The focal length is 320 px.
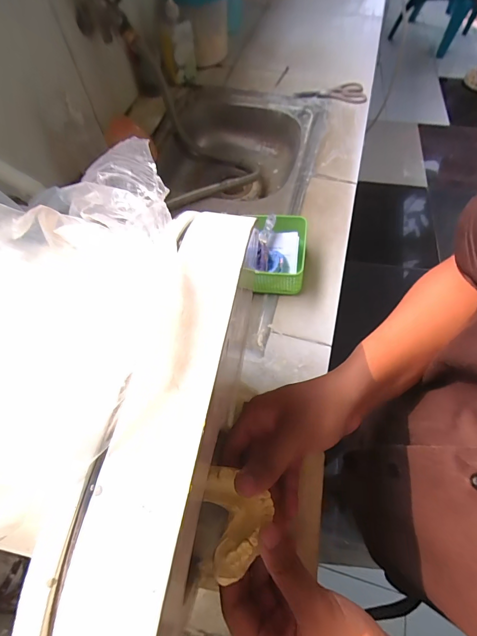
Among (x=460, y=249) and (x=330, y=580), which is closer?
(x=460, y=249)

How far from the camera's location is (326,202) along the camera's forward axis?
67.8 centimetres

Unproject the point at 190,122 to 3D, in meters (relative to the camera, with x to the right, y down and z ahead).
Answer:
(-0.129, -0.528, 0.871)

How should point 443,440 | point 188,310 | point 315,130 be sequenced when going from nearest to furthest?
1. point 188,310
2. point 443,440
3. point 315,130

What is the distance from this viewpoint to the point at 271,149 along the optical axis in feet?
3.001

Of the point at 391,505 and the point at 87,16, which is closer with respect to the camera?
the point at 391,505

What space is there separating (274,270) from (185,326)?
0.432m

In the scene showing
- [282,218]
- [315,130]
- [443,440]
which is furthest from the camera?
[315,130]

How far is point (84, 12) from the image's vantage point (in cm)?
61.4

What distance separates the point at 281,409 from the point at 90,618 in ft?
0.587

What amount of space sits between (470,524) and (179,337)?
24.4 centimetres

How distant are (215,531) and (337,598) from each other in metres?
0.112

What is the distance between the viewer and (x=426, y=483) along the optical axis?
0.862 ft

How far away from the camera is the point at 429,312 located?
31.8cm

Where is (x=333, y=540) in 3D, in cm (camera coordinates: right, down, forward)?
(32.1, 74.9, 108.7)

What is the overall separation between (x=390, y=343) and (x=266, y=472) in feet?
0.516

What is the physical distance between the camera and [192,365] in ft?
0.469

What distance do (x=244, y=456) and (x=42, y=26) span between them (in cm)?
76.3

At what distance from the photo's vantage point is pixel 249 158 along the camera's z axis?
914 millimetres

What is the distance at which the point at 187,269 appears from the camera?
166 millimetres

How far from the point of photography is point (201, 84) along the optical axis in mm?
890

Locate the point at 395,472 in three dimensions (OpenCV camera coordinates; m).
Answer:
(0.146, 0.143, 0.300)

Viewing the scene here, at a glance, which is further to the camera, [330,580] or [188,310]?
[330,580]
